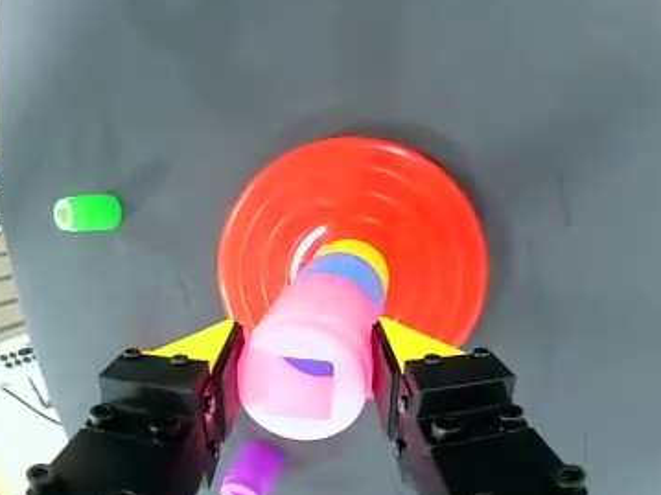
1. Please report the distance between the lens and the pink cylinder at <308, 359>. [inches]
4.6in
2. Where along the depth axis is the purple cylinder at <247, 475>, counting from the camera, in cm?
24.5cm
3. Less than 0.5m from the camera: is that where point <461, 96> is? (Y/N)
Y
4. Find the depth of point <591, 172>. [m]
0.217m
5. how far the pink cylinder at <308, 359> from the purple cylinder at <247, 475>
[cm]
19.3cm
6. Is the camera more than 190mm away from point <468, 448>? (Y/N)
N
